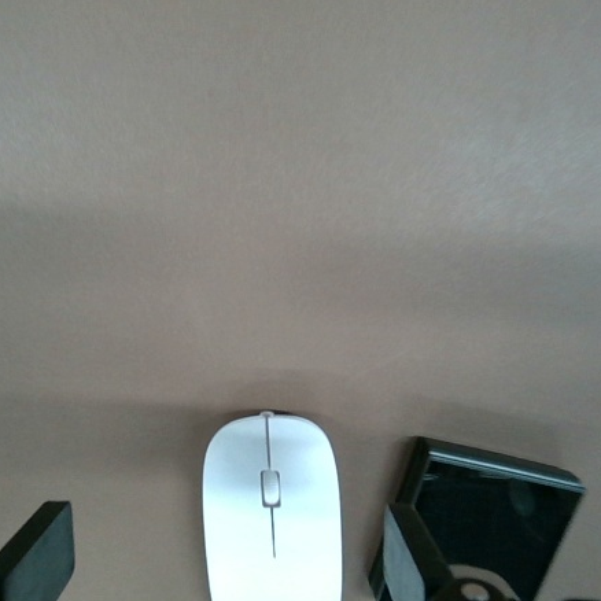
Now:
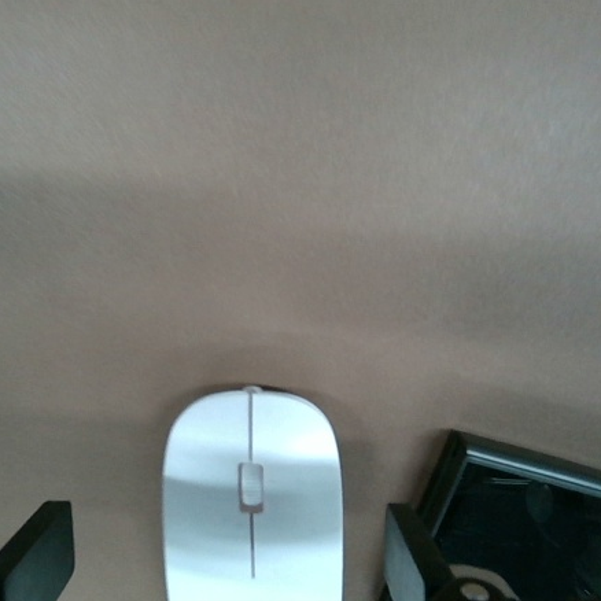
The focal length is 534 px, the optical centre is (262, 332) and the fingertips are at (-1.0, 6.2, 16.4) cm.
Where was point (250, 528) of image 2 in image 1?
[271, 520]
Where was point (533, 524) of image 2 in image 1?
[484, 506]
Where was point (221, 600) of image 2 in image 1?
[251, 577]
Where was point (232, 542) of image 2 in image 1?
[258, 531]
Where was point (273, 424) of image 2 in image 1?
[285, 439]
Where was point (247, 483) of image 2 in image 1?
[268, 486]
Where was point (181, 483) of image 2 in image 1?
[218, 488]
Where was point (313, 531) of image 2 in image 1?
[319, 521]
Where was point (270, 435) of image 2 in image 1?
[284, 448]
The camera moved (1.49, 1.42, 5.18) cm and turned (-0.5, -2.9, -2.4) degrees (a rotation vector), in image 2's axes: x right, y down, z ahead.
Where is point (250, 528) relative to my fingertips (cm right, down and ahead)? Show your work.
Match in image 1: (271, 520)
Lens distortion: small
Corrected for the turn = (271, 520) rotated by (0.5, 2.9, 2.4) degrees = (290, 516)
Disparity in x = 290 - 250 = 40 px
Pixels from centre = 290 - 262 = 28 px
Depth = (focal length * move right - pixels from centre * move ahead) / disparity = (534 * 1.49 - 28 * 5.18) / 40 = (795.66 - 145.04) / 40 = 650.62 / 40 = 16.3 cm
Right of the camera = (x - centre x) * depth / focal length = (250 - 262) * 16.3 / 534 = -0.4 cm
Down from the camera = (y - centre y) * depth / focal length = (528 - 332) * 16.3 / 534 = 6.0 cm
From the fingertips = (right, down, depth) - fingertips = (-0.4, 6.0, 16.3) - (-1.0, 6.2, 16.4) = (0.6, -0.2, -0.1) cm
Between the fingers? yes
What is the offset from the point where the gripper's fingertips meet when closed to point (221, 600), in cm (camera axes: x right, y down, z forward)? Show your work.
Match in image 1: (251, 577)
Lens distortion: small
Corrected for the turn = (251, 577) rotated by (0.5, 2.9, 2.4) degrees = (268, 571)
Disparity in x = 268 - 221 = 47 px
Pixels from centre = 268 - 262 = 6 px
Depth = (focal length * move right - pixels from centre * move ahead) / disparity = (534 * 1.49 - 6 * 5.18) / 47 = (795.66 - 31.08) / 47 = 764.58 / 47 = 16.3 cm
Right of the camera = (x - centre x) * depth / focal length = (221 - 262) * 16.3 / 534 = -1.3 cm
Down from the camera = (y - centre y) * depth / focal length = (600 - 332) * 16.3 / 534 = 8.2 cm
From the fingertips = (right, down, depth) - fingertips = (-1.3, 8.2, 16.3) - (-1.0, 6.2, 16.4) = (-0.3, 2.0, -0.1) cm
Between the fingers? no
